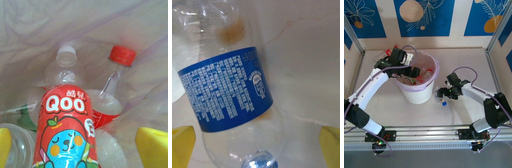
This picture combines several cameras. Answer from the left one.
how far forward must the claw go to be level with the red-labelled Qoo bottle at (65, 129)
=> 0.9 inches.
